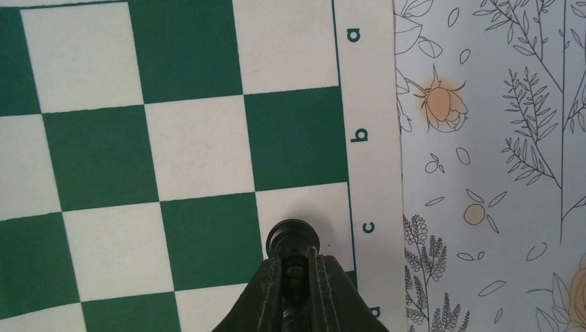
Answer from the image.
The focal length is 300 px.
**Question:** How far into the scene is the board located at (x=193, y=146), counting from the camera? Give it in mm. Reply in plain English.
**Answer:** The depth of the board located at (x=193, y=146) is 113 millimeters.

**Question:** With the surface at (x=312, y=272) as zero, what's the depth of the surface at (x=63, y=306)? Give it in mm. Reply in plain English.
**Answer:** From the camera, the surface at (x=63, y=306) is more distant than the surface at (x=312, y=272) by 36 millimeters.

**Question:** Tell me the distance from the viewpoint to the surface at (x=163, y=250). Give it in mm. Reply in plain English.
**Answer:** The distance between the lens and the surface at (x=163, y=250) is 117 millimeters.

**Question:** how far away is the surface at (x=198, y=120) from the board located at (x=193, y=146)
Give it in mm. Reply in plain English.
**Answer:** A string stretched from the board located at (x=193, y=146) to the surface at (x=198, y=120) would measure 10 millimeters.

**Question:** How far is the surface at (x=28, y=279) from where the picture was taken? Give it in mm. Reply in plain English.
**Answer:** The depth at the surface at (x=28, y=279) is 115 millimeters.

